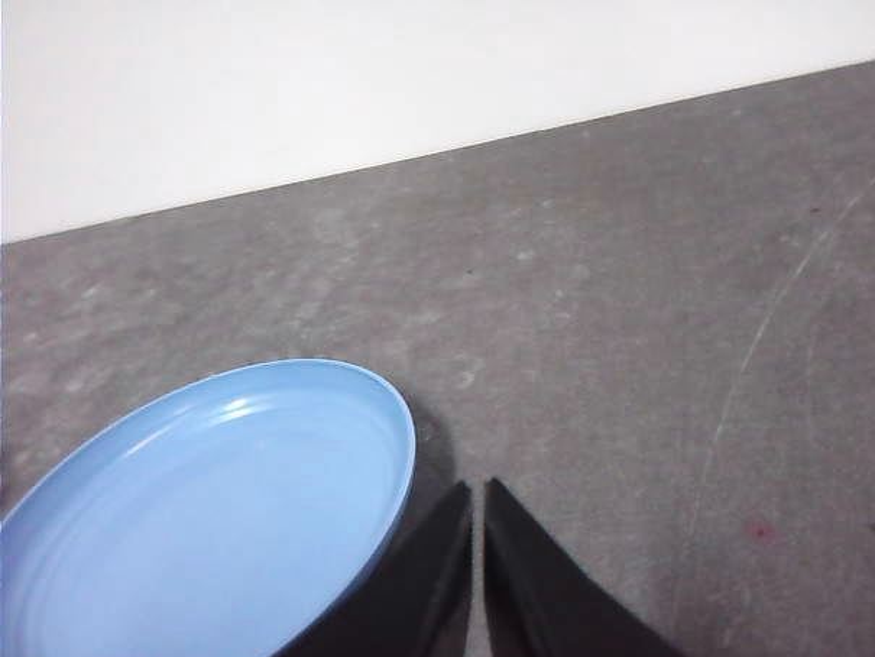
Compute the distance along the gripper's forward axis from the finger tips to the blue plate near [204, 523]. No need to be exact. ~0.15 metres.
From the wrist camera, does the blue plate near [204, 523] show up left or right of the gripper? Left.
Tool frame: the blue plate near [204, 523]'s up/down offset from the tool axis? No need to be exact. Down 0.12 metres.
